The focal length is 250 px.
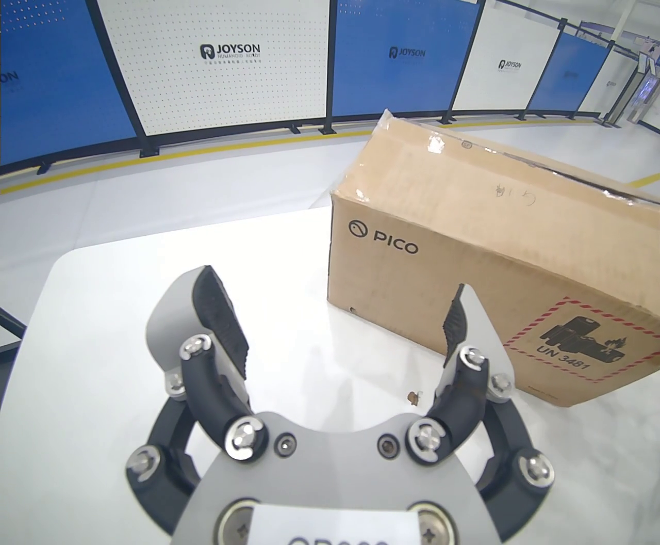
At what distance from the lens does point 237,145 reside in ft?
6.391

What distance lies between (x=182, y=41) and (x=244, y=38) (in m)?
0.396

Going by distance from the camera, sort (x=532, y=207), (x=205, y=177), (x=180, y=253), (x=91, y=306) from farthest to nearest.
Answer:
(x=205, y=177) → (x=180, y=253) → (x=91, y=306) → (x=532, y=207)

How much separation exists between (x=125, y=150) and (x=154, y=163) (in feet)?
0.940

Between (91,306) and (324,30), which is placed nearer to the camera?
(91,306)

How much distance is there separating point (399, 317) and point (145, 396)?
28.3 cm

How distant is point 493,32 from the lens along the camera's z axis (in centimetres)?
214.2

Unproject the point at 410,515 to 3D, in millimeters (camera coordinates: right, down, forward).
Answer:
(15, 48, 46)

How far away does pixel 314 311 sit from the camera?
32.1 cm

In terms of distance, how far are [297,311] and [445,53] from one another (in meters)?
2.981

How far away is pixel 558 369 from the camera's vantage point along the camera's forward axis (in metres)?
0.223

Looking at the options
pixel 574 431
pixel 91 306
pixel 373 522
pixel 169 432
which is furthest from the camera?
pixel 91 306

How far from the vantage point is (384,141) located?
0.230 m

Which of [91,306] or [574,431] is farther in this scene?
[91,306]

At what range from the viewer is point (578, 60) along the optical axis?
8.657ft

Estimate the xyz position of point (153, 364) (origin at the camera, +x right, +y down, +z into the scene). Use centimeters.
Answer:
(-20.3, 10.1, 26.4)

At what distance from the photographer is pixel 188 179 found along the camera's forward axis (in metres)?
1.605

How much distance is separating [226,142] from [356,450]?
2.388 meters

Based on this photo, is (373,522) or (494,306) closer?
(373,522)

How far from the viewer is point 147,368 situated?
0.852 feet

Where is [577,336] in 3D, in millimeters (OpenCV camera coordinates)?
(197, 52, 188)

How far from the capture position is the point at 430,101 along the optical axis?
245.6cm

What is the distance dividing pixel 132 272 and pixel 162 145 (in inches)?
80.78
